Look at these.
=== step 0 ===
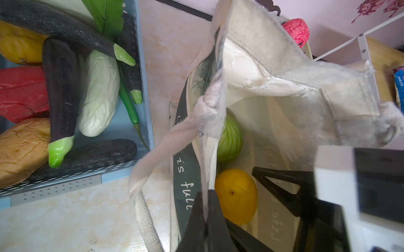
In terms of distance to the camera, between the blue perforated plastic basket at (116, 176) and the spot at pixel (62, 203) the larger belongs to the spot at pixel (62, 203).
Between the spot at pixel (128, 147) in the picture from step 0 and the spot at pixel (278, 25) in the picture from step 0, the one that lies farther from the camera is the spot at pixel (128, 147) in the picture from step 0.
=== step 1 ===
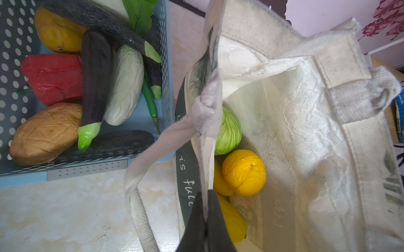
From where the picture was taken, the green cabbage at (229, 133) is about 9.3 in away.
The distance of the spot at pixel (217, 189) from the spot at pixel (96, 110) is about 8.5 in.
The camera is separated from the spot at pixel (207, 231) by 2.6 in.
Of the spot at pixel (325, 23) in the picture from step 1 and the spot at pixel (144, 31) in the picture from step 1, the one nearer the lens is the spot at pixel (144, 31) in the picture from step 1.
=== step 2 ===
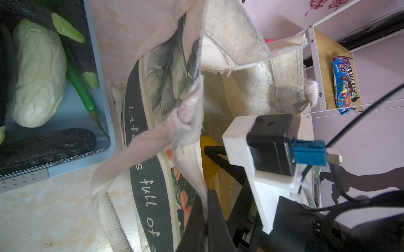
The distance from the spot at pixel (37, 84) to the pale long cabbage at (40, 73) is 0.5 in.
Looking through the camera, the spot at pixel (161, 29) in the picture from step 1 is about 10.5 in away.
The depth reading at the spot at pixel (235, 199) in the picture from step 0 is 7.9 in.
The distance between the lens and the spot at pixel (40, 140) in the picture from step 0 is 7.1 in.
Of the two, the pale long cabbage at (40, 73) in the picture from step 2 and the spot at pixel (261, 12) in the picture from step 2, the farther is the spot at pixel (261, 12) in the picture from step 2.
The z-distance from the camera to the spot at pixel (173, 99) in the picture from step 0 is 11.9 in.
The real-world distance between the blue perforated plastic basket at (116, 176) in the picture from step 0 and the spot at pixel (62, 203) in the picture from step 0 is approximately 5.0 in.
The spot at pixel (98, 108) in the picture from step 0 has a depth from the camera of 8.5 in.
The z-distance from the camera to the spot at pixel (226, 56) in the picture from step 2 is 4.4 in.
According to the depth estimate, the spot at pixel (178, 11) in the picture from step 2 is 3.3 in from the camera.
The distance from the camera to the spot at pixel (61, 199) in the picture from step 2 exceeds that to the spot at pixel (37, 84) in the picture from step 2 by 1.3 in.
